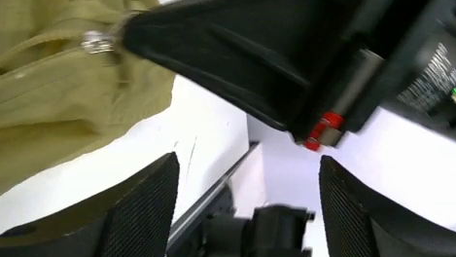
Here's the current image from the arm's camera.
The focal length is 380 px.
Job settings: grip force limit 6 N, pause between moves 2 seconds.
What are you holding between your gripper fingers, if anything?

Nothing that I can see

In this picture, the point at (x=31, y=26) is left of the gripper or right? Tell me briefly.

Going by the photo, left.

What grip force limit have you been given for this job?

6 N

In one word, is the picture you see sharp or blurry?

Blurry

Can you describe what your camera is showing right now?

A blurry, tilted view shows olive-coloured fabric, a large black object with a small red part, and other dark objects against a white background, with two black gripper fingers at the bottom.

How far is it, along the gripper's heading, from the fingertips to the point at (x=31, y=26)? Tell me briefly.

10.6 centimetres along the approach axis.

